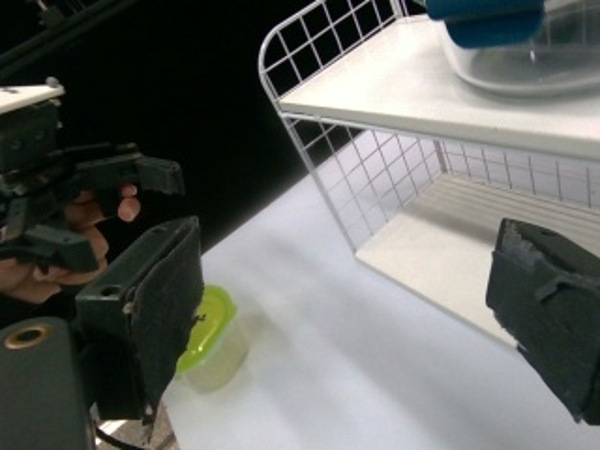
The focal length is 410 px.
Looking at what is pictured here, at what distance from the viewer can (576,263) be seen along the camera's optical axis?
7.5 centimetres

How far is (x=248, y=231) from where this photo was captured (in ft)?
1.977

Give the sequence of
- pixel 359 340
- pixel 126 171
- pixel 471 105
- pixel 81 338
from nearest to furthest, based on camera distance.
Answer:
1. pixel 81 338
2. pixel 471 105
3. pixel 126 171
4. pixel 359 340

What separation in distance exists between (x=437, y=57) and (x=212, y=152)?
983mm

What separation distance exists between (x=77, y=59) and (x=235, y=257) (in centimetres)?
73.9

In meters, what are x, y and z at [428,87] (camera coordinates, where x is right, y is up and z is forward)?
(0.077, 0.082, 0.242)

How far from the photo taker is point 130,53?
1.011 metres

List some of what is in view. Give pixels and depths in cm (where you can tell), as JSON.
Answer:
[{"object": "teal lid", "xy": [497, 23], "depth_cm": 15.2}, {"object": "small yellow-green lidded cup", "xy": [210, 336], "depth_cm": 36.7}, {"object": "white wire rack", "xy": [359, 85]}]

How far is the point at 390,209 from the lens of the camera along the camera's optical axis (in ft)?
1.610

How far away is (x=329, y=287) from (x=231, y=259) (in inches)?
7.06

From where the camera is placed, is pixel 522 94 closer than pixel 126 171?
Yes

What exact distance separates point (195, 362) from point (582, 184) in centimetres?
39.4

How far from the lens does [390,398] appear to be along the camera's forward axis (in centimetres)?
31.8

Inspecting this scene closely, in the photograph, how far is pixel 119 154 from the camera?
32.6 centimetres

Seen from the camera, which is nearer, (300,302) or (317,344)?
(317,344)

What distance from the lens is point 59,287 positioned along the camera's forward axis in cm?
35.1

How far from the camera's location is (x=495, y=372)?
0.297m

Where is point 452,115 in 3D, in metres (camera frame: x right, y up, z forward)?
(0.077, 0.055, 0.204)
